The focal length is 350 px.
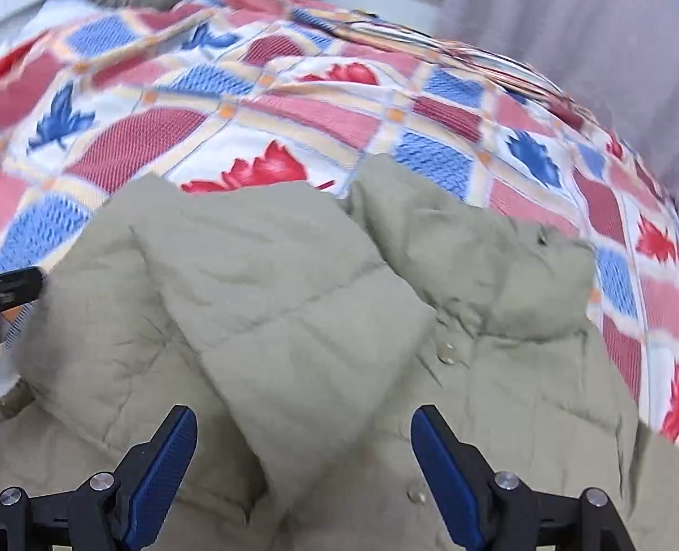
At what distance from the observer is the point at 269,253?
18.9 cm

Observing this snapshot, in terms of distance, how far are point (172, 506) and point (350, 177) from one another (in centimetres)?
31.8

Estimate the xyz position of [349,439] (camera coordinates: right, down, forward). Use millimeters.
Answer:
(6, 80, 157)

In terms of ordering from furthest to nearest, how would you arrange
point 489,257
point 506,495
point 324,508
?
point 489,257 → point 324,508 → point 506,495

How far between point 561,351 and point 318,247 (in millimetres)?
209

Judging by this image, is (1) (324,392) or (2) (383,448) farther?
(2) (383,448)

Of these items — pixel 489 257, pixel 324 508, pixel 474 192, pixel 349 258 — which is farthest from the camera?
pixel 474 192

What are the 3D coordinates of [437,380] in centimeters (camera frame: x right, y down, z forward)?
(6.7, 6.9, 22.1)

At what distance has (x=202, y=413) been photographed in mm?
157

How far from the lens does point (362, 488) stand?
6.36 inches

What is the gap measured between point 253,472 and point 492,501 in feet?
0.425

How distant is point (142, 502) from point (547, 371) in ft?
0.899

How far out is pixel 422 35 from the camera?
540 mm

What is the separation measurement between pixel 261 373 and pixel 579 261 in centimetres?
26.6

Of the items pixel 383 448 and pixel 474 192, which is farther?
pixel 474 192

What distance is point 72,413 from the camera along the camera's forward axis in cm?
13.9

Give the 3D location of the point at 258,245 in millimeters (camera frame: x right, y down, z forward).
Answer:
(-45, -18, 190)

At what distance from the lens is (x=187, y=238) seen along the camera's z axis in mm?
176

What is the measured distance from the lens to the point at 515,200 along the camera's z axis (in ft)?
1.255

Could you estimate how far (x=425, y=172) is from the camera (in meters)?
0.374

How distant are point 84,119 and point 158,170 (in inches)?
7.43

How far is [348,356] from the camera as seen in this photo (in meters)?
0.172

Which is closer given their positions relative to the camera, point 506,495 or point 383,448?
point 506,495
